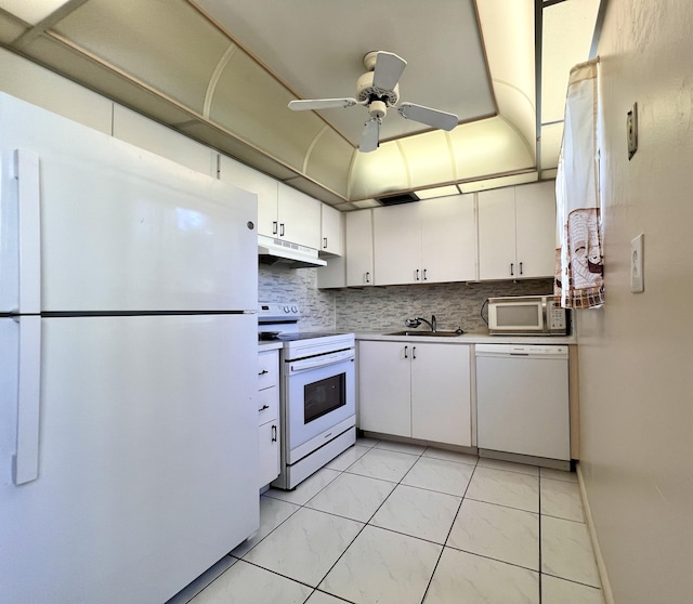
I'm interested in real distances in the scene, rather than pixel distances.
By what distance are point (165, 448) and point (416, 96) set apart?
2.38 m

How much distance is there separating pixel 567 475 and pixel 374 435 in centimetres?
147

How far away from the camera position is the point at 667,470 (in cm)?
77

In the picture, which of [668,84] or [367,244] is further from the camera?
[367,244]

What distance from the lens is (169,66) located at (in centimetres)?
178

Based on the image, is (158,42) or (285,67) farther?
(285,67)

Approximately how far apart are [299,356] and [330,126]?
5.59 ft

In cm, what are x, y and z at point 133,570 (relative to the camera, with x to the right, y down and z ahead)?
(-73, 92, 124)

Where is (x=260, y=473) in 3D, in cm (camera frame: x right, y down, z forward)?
(-50, 100, 211)

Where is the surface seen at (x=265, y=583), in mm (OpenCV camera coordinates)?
(-337, 1180, 1520)

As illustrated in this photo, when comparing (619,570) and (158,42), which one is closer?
(619,570)

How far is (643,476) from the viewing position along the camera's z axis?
941 millimetres

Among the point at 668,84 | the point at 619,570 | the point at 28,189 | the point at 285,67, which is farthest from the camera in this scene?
the point at 285,67

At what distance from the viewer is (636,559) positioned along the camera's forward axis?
39.7 inches

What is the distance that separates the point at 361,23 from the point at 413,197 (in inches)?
68.7

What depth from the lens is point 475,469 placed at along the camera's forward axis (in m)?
2.60

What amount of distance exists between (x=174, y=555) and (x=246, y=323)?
0.95 m

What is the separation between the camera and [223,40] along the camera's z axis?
1.80 meters

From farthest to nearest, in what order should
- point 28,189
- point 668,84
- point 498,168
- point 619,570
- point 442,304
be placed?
1. point 442,304
2. point 498,168
3. point 619,570
4. point 28,189
5. point 668,84

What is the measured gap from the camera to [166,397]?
136 centimetres

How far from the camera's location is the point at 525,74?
202 centimetres

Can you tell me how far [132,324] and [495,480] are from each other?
2.37 meters

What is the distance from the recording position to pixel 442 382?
114 inches
